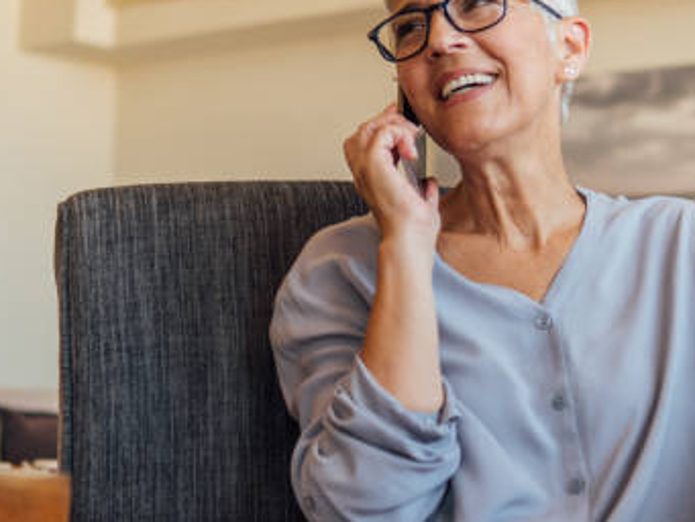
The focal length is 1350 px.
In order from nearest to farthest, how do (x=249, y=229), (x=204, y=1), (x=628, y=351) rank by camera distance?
(x=628, y=351) < (x=249, y=229) < (x=204, y=1)

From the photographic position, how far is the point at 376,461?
50.3 inches

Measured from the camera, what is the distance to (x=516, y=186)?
4.92ft

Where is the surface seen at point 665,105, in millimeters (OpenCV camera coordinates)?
(1002, -491, 4238)

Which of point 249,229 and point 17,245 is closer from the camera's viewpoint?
point 249,229

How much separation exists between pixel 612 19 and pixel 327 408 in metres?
3.29

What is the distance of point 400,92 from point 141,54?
3963 millimetres

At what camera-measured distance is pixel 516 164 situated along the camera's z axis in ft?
4.90

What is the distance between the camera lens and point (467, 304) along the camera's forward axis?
1418 millimetres

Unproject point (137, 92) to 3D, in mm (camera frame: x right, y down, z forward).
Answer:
(-851, -682, 5520)

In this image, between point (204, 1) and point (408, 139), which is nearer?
point (408, 139)

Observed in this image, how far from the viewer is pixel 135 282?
153 cm

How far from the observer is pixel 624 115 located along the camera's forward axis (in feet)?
14.1

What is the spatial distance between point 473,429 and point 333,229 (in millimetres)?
301

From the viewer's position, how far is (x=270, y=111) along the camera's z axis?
203 inches

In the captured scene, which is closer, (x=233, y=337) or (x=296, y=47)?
(x=233, y=337)

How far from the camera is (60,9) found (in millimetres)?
5132

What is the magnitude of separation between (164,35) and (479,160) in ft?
12.3

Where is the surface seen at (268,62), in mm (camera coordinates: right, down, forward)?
(-302, -757, 5167)

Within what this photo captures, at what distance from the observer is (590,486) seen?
1319 millimetres

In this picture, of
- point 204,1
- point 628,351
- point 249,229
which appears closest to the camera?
point 628,351

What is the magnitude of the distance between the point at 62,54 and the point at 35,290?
93 cm

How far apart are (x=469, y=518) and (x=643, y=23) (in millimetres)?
3273
